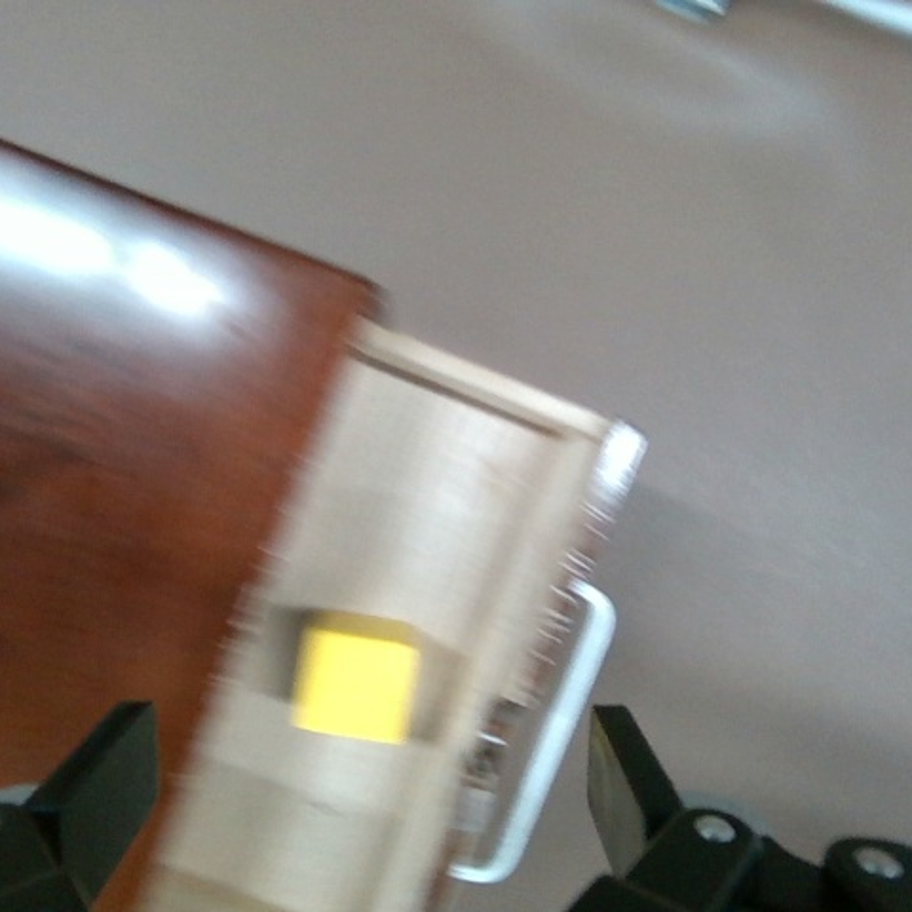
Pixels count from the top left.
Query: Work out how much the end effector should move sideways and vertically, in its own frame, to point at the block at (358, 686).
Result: left: 19 millimeters / down: 63 millimeters
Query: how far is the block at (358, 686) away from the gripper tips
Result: ~201 millimeters
